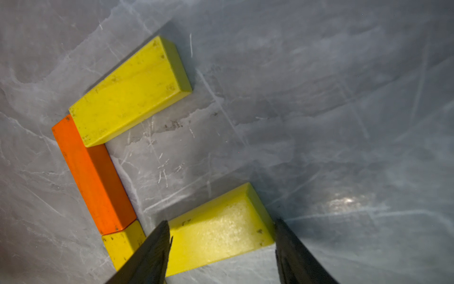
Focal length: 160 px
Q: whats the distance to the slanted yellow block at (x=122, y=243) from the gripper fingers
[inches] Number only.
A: 3.4
